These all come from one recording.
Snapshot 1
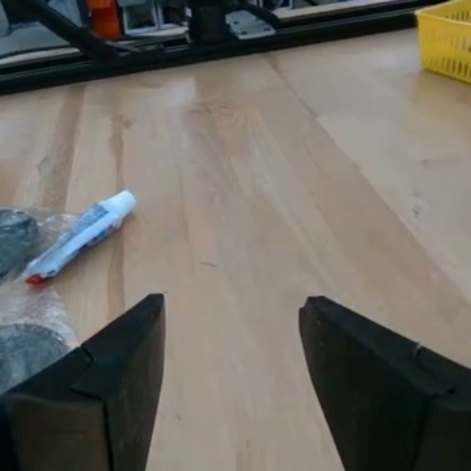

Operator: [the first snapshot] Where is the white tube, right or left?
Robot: Left
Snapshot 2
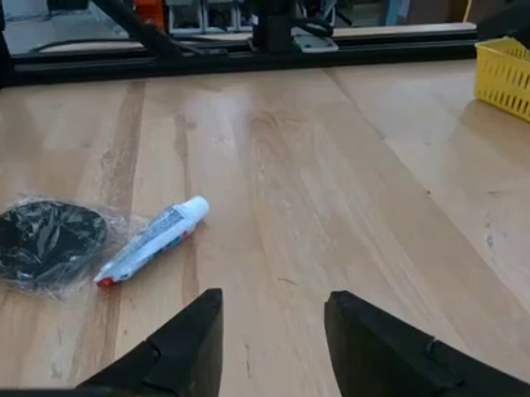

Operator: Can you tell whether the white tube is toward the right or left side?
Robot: Left
